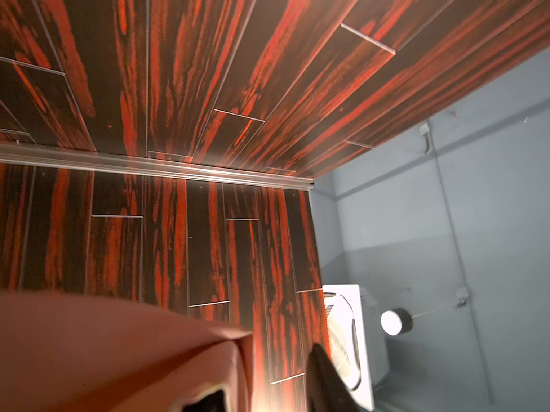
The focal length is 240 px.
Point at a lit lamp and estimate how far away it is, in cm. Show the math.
Position in the image: (394, 321)
Opposite edges: (382, 326), (411, 316)
Size in the image = √((411 − 382)² + (326 − 316)²) = 31 px
Actual size ≈ 21.8 cm
Distance = focal length × actual size / size in the image = 240 × 21.8 / 31 = 168.8 cm
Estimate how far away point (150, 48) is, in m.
0.33
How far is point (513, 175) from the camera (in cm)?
192.7
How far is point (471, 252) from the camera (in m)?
2.18
